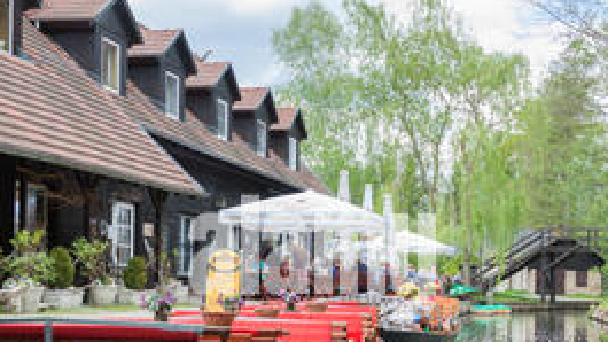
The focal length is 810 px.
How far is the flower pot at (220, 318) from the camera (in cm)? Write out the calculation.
Edge pixels: (201, 316), (234, 319)
Physical size ≈ 31.2 cm
Size in pixels = √((234 - 201)² + (319 - 316)²) = 33 px
Depth = focal length × physical size / size in pixels = 810 × 31.2 / 33 = 765.8 cm
